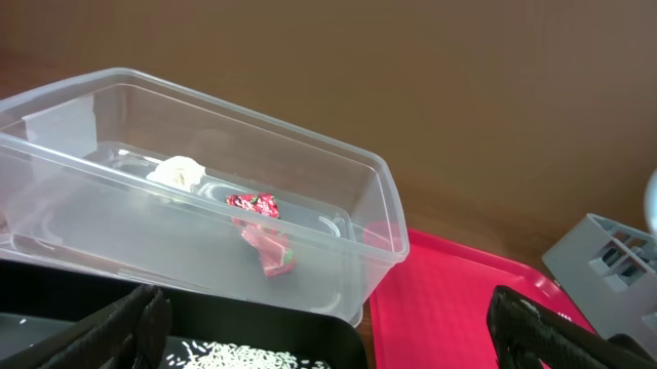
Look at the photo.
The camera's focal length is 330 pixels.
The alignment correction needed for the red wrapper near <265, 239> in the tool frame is 45 mm to the left and 67 mm down.
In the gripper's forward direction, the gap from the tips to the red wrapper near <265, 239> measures 126 mm.
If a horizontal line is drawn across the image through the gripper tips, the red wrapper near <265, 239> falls above it.
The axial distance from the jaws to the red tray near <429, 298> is 208 mm.
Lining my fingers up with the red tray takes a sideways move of 113 mm to the right.
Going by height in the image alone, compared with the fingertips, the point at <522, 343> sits lower.
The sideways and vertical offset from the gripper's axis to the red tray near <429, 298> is 113 mm to the right and 206 mm down.
